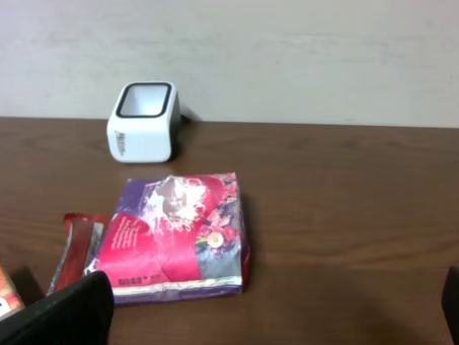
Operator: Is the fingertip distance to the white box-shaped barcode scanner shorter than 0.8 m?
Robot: yes
